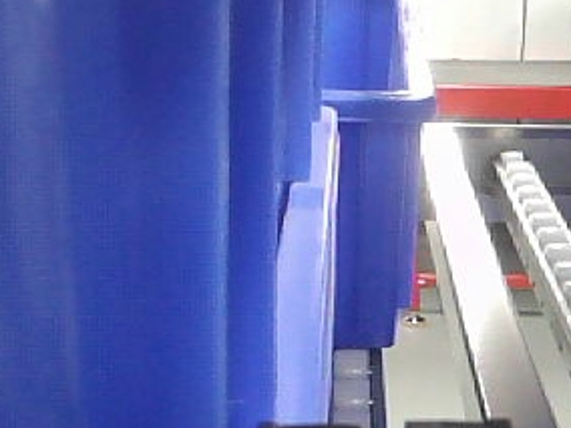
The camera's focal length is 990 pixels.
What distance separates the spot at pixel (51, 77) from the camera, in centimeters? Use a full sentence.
The distance from the camera to the spot at pixel (51, 77) is 11.5 centimeters.
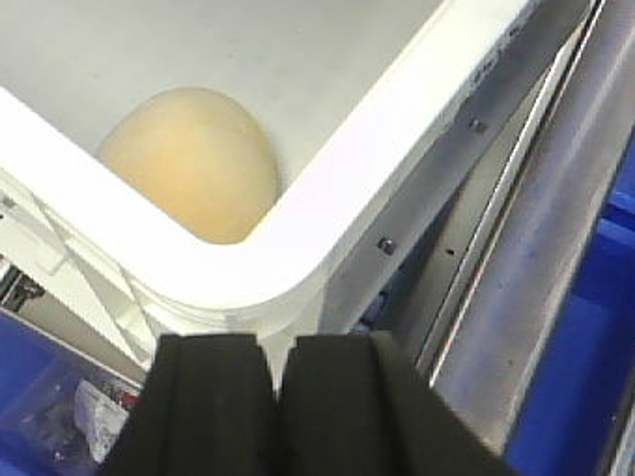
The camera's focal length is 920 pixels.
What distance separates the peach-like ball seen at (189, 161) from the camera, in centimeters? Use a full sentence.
The distance from the camera to the peach-like ball seen at (189, 161) is 34.8 centimeters.
